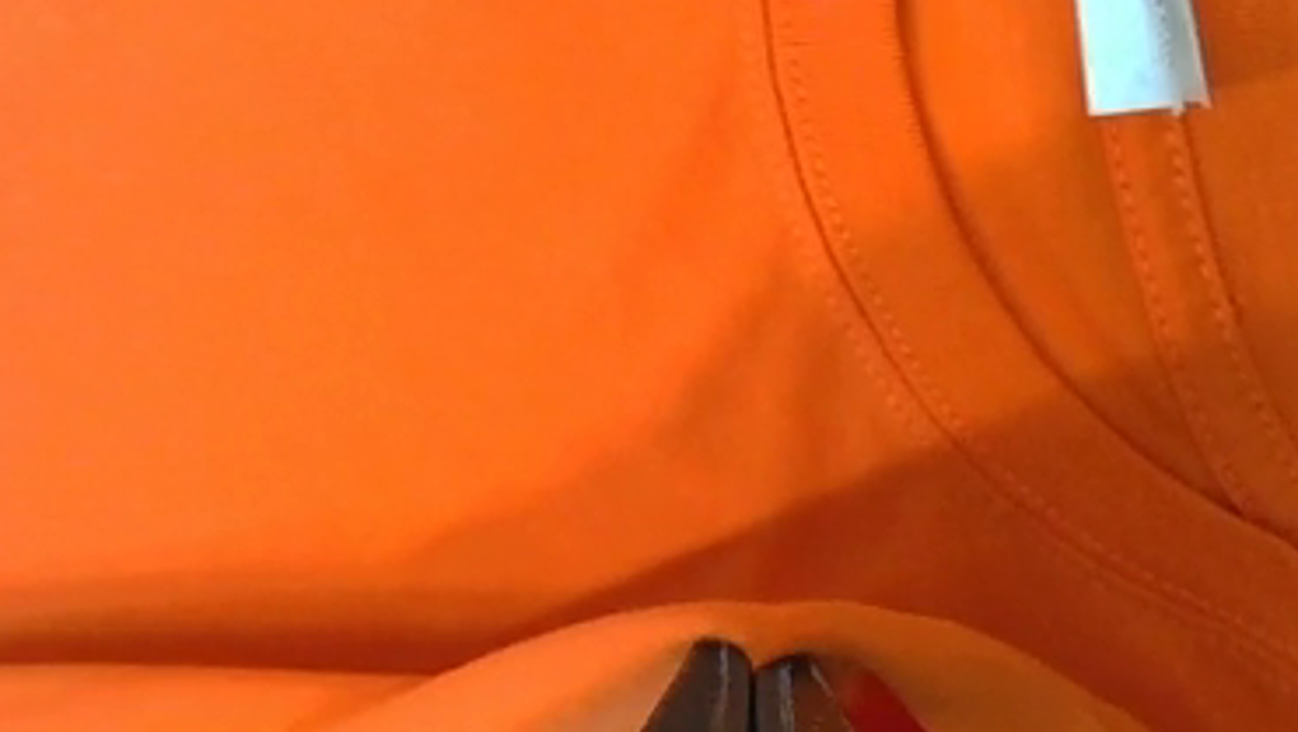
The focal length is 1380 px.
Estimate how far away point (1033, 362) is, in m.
0.210
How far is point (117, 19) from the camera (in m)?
0.253
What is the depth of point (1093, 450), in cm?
21.0
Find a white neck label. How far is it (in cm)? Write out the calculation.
Position in the image: (1138, 8)
Opposite edges: (1079, 22), (1189, 3)
Apparent size = √((1189 - 1079)² + (22 - 3)²) = 112 px
Real size ≈ 1.5 cm
Depth = focal length · real size / apparent size = 1380 · 1.5 / 112 = 18.5 cm
